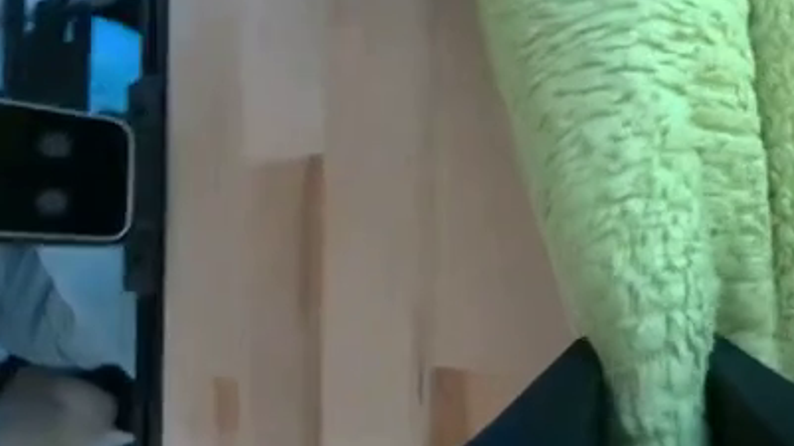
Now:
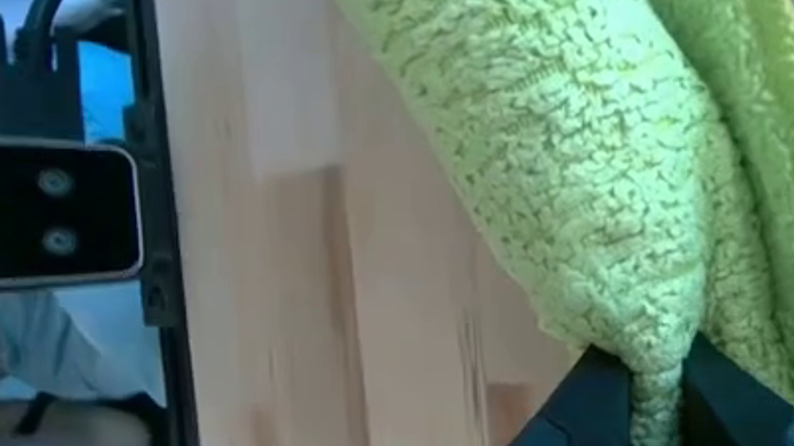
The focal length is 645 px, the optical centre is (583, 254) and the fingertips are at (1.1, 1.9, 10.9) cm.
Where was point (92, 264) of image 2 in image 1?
[80, 227]
